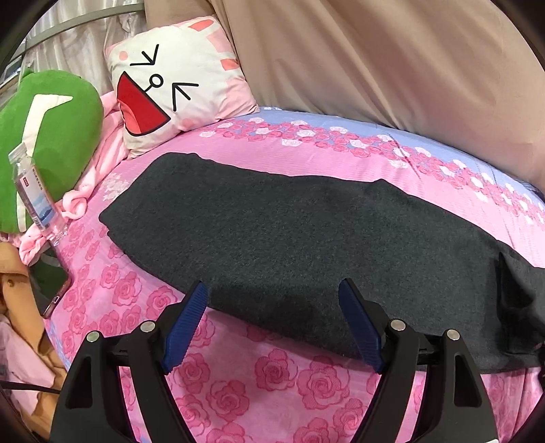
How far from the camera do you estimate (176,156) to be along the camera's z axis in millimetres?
255

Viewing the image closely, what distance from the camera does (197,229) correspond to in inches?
7.98

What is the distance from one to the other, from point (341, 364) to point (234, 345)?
7.9 centimetres

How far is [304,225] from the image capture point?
0.204 m

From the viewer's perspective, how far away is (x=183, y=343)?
75mm

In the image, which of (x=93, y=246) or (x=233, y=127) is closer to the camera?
(x=93, y=246)

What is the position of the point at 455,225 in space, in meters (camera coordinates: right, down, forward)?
(0.229, -0.005, 0.192)

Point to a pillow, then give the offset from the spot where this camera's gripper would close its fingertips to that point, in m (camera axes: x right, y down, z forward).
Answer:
(174, 89), offset (-0.215, -0.338, 0.216)

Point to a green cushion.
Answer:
[58,136]

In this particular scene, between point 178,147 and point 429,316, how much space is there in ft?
1.574

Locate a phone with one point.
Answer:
(56,290)

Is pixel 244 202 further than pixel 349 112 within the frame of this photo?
No

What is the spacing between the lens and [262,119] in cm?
45.8

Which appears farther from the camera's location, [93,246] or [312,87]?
[312,87]

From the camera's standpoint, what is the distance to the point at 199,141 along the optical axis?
0.393m

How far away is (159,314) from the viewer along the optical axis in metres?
0.152

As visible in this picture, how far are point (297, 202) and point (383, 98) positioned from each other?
0.374m

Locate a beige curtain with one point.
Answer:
(392, 61)

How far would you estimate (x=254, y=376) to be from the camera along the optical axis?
12.1 centimetres

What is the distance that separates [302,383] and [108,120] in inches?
24.04

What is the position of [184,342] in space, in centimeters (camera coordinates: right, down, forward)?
(-3.9, 5.0, 7.7)

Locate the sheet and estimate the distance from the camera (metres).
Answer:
(266, 385), 0.116 metres

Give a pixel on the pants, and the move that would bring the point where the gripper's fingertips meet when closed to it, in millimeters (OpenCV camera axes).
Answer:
[290, 239], offset (15, -25, 63)
